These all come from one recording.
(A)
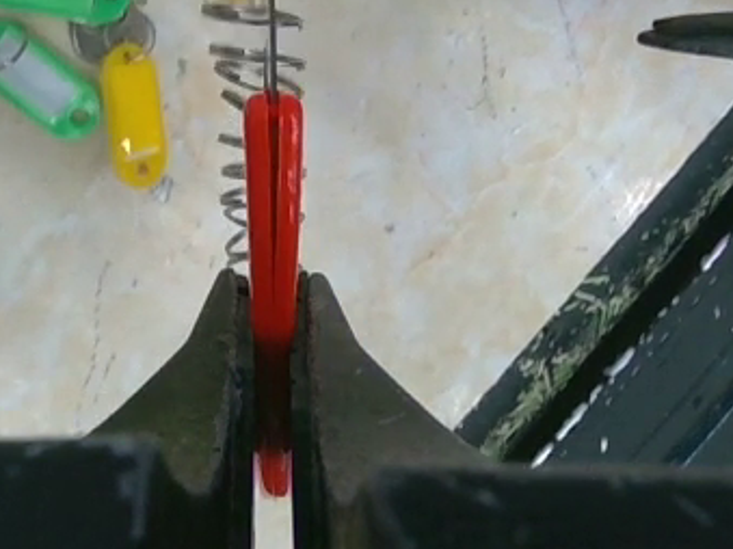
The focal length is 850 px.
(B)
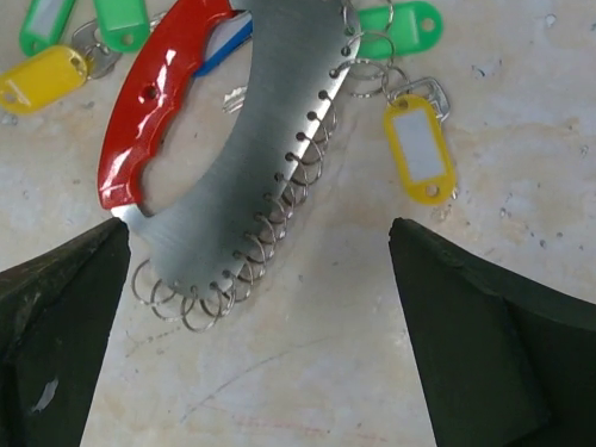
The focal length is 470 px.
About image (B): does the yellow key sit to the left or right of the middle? Right
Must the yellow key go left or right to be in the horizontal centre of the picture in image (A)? Right
